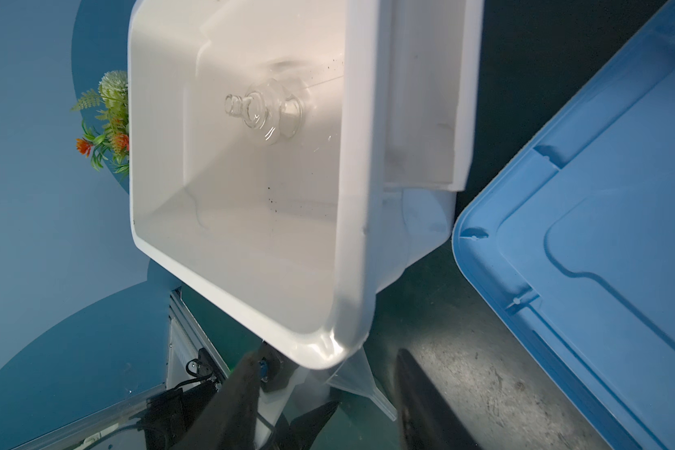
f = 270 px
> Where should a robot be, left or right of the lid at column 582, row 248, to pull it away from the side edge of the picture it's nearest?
Left
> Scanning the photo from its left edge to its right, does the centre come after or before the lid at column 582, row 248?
Before
